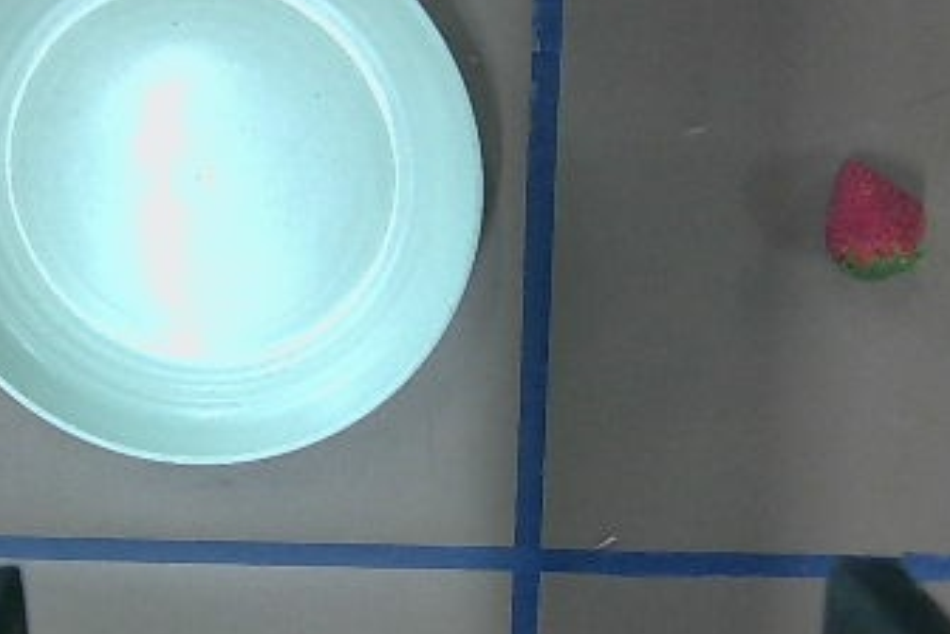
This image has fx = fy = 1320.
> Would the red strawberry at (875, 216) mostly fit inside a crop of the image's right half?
Yes
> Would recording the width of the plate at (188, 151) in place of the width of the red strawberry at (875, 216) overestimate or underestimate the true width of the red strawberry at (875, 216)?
Overestimate
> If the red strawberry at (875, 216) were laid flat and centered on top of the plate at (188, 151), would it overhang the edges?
No
